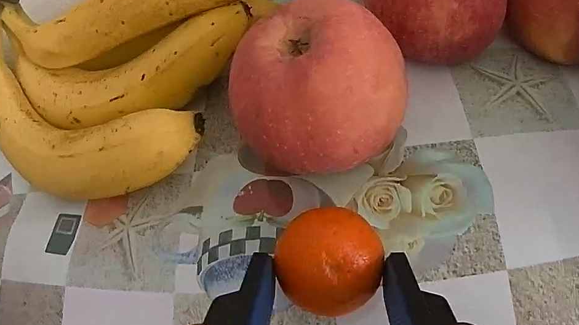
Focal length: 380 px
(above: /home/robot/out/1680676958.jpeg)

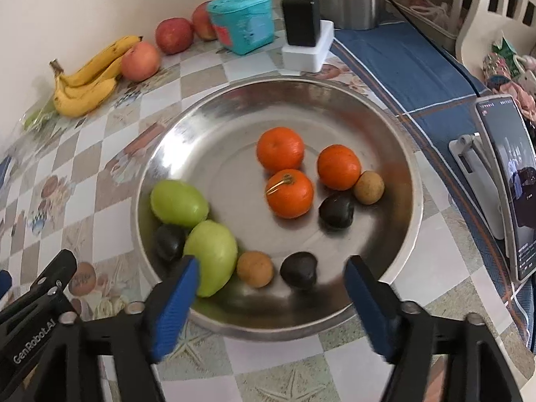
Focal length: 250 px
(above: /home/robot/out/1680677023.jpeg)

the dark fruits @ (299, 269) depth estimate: 16 centimetres
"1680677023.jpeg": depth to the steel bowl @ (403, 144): 17 centimetres
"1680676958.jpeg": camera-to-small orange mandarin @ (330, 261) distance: 11 centimetres
